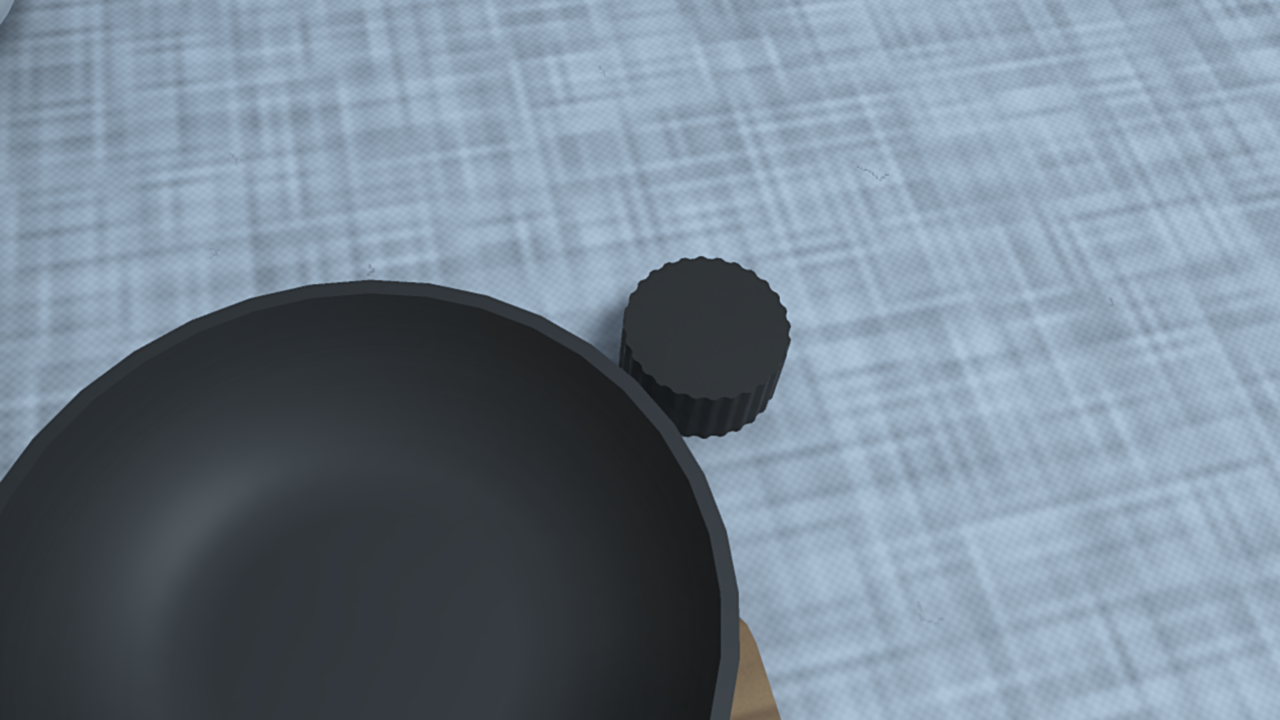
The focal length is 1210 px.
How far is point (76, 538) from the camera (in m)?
0.204
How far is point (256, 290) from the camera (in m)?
0.253
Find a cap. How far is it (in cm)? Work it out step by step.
Position in the image: (705, 343)
Endpoints: (648, 275), (766, 404)
Apparent size = sqrt((766 - 648)**2 + (404 - 275)**2) = 175 px
True size ~ 3.5 cm
Distance from the camera = focal length * true size / apparent size = 1210 * 3.5 / 175 = 24.2 cm
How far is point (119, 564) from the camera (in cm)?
20.8
